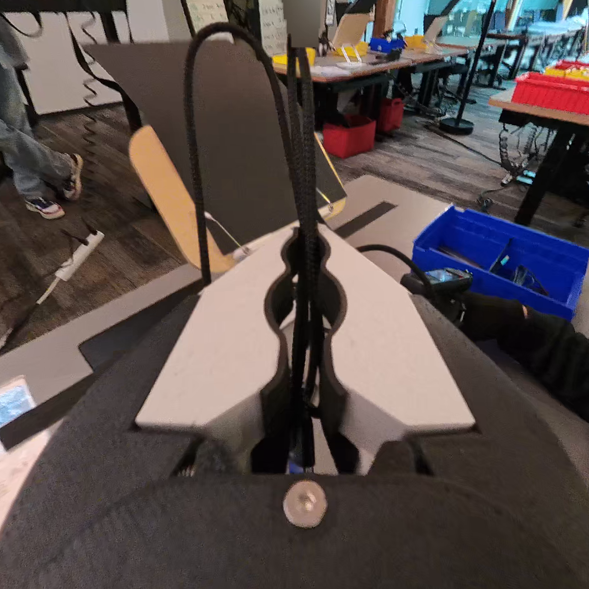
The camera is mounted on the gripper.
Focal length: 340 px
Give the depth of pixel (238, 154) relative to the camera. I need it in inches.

~21.8 inches

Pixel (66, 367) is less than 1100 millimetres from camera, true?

Yes

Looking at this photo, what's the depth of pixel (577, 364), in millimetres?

~487 millimetres

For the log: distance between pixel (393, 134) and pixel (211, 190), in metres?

~3.639 metres

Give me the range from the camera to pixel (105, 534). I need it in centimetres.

~5.0 centimetres

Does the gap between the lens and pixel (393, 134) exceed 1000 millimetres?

Yes

